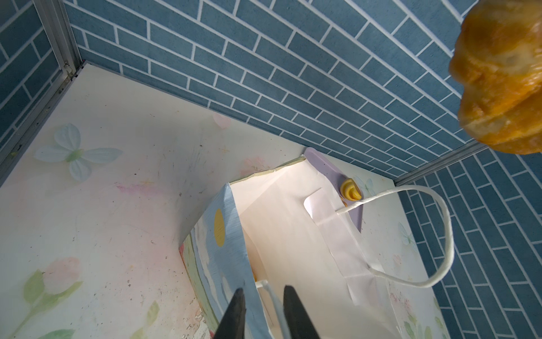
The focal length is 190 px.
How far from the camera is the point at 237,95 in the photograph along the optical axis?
0.52 m

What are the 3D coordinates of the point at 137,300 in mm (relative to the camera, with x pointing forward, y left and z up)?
(304, 203, -172)

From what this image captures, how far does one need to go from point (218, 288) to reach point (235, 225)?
70mm

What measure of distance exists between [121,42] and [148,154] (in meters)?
0.23

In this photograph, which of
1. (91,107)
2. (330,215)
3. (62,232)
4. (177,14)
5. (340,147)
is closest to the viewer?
(330,215)

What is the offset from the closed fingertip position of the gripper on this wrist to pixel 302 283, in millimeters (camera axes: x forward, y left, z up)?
(157, -51, -71)

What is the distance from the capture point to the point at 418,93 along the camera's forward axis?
52.3 cm

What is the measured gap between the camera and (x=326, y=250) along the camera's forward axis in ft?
0.79

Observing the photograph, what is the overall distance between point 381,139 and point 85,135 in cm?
83.0

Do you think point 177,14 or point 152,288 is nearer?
point 152,288

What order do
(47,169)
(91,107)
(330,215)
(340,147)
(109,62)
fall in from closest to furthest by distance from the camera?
(330,215) < (47,169) < (91,107) < (109,62) < (340,147)

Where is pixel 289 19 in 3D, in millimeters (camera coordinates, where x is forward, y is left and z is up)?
(381, -51, 309)

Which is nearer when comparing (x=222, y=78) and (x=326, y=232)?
(x=326, y=232)

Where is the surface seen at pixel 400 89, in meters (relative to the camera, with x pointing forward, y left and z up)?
(0.511, -0.366, 0.240)

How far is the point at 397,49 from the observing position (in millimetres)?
430

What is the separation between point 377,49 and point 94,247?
2.177 ft

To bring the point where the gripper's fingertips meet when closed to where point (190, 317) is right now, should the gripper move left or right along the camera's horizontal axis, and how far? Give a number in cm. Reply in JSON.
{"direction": "left", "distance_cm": 12.5}

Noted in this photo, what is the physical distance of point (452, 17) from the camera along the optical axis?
15.00 inches

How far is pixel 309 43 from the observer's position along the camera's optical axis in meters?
0.42

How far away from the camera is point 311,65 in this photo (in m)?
0.46

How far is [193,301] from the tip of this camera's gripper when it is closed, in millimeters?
307

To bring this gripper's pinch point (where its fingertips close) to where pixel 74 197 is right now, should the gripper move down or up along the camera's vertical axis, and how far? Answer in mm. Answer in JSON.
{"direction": "up", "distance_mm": 33}

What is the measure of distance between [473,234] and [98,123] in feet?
3.76

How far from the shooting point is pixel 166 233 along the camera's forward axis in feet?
1.18

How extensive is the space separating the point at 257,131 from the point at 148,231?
389mm

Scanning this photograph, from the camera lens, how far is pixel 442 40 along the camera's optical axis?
41.6 centimetres

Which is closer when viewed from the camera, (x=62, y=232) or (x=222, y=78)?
(x=62, y=232)
